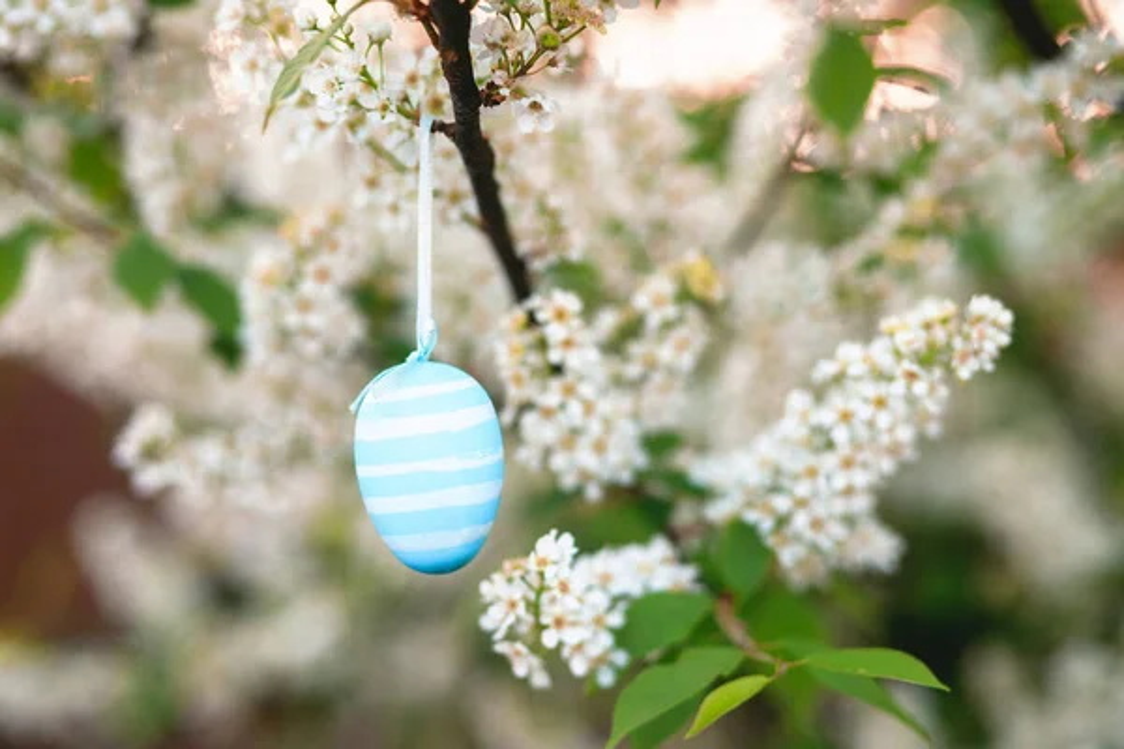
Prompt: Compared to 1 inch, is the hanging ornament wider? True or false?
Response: true

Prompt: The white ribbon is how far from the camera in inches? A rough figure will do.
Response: 16 inches

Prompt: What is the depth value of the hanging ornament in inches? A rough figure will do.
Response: 16 inches

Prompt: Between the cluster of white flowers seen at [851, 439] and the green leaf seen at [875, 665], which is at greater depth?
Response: the cluster of white flowers

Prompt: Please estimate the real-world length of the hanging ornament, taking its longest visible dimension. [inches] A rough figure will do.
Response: 5 inches

